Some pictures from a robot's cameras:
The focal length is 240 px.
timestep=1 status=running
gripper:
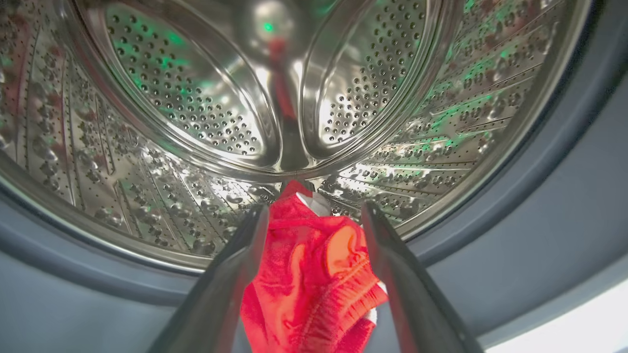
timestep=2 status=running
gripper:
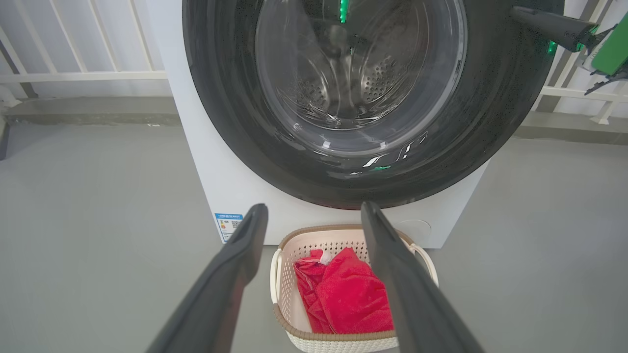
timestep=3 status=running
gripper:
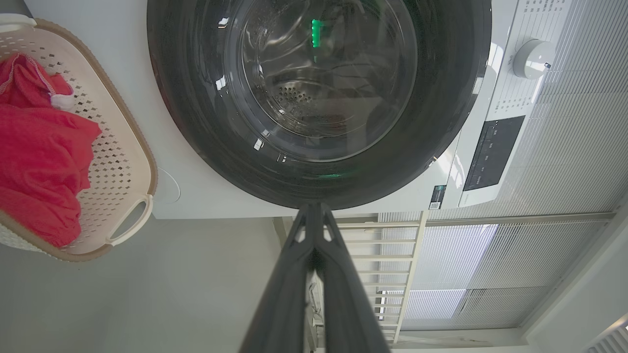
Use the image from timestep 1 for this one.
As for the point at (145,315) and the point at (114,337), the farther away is the point at (145,315).
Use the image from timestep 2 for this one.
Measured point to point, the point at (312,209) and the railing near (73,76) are 54.3 in apart.
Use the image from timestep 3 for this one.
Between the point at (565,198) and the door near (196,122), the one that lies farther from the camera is the point at (565,198).
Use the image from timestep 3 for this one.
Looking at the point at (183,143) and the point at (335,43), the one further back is the point at (183,143).
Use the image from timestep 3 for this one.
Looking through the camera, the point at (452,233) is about 59.9 in away.
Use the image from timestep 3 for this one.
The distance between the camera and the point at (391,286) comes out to 66.9 in.
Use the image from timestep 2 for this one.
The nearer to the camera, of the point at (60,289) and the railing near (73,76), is the point at (60,289).
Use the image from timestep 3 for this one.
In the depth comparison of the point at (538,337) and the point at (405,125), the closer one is the point at (405,125).
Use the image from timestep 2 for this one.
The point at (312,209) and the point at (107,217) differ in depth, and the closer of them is the point at (312,209).
